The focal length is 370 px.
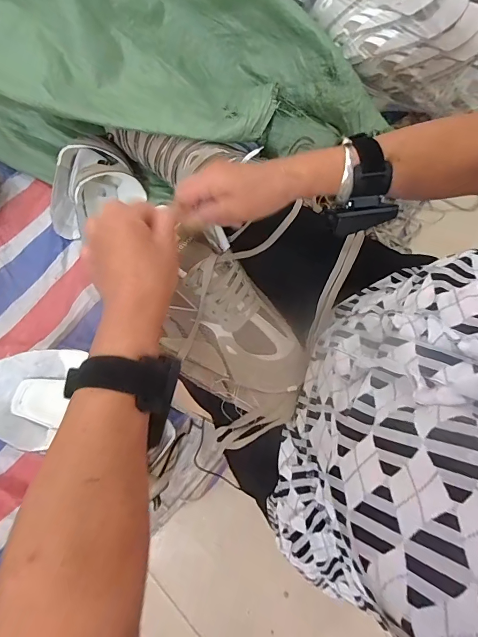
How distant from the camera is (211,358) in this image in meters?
0.391

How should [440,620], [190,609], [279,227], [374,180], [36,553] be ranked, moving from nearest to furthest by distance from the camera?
[440,620]
[36,553]
[374,180]
[279,227]
[190,609]

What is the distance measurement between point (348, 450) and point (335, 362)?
86 millimetres

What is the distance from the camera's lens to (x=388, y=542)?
8.46 inches

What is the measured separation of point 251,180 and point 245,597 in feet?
2.635

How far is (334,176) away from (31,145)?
2.603 feet

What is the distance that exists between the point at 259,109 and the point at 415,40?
330 mm

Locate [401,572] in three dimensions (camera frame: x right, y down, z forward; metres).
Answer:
(0.075, 0.112, 0.199)

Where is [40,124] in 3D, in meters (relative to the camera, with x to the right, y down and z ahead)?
(-0.465, -0.457, 0.768)

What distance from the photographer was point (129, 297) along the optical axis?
0.858 ft

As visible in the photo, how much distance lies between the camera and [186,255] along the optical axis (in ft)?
1.246

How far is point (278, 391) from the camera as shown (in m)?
0.384

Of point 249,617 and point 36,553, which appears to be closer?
point 36,553

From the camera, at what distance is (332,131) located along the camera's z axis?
766 millimetres

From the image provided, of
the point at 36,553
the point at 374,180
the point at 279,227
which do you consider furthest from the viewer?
the point at 279,227

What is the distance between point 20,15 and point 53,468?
0.850m

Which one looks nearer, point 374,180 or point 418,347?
point 418,347

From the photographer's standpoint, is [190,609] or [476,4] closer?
[476,4]

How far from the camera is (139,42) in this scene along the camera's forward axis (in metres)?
0.685

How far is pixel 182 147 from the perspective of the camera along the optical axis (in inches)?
27.58

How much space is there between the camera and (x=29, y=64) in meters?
0.621

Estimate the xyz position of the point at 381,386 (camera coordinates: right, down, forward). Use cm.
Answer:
(9.9, 4.2, 27.3)

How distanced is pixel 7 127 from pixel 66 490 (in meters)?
0.890
